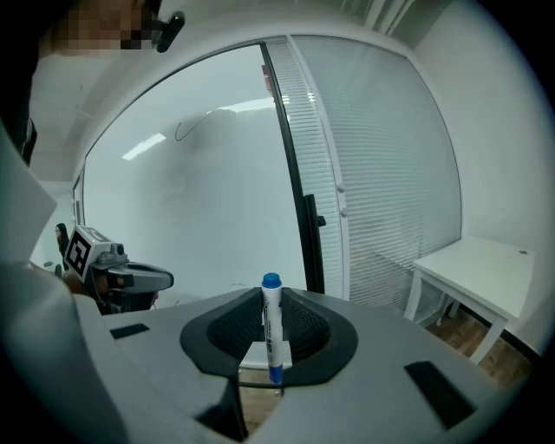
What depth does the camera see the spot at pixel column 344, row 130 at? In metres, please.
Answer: 0.527 metres
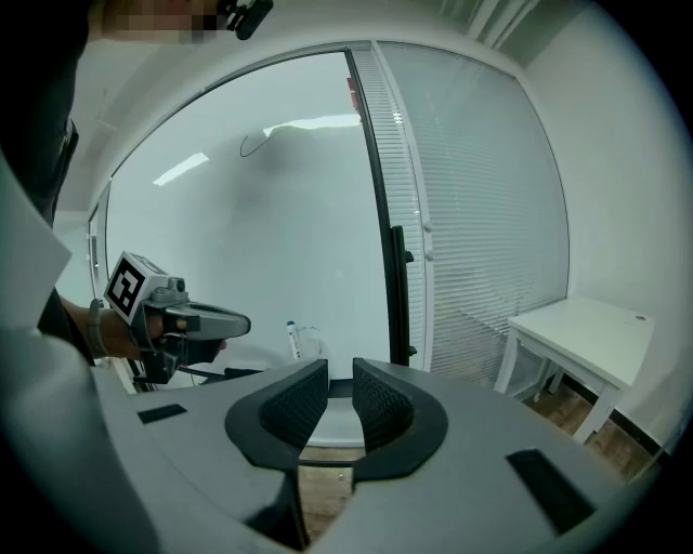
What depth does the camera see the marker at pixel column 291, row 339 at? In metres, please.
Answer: 0.317 metres
